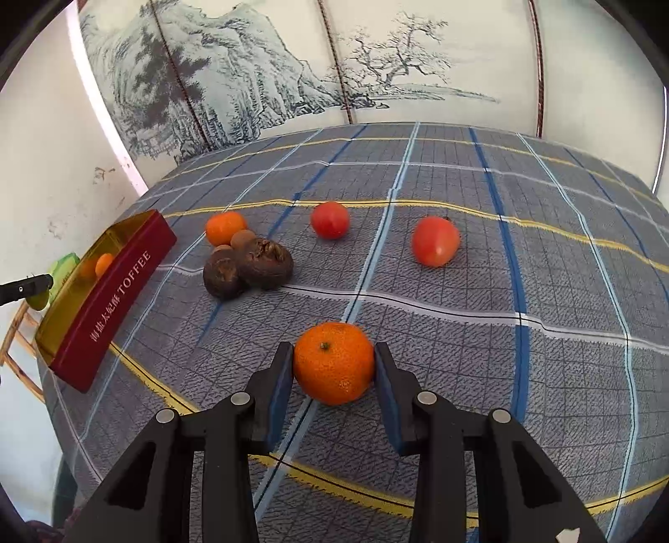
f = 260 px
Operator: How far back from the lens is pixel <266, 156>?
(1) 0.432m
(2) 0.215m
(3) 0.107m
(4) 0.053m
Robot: (1) 0.432m
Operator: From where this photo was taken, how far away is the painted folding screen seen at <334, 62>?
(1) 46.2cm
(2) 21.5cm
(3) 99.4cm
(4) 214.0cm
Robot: (1) 46.2cm
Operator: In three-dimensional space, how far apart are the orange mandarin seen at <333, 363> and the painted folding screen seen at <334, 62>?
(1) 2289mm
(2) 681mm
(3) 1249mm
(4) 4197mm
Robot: (2) 681mm
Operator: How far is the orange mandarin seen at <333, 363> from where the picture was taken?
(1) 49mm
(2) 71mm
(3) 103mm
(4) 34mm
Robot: (3) 103mm
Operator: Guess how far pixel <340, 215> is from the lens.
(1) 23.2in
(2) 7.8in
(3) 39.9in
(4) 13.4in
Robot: (2) 7.8in
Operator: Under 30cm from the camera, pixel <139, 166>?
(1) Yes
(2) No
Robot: (2) No
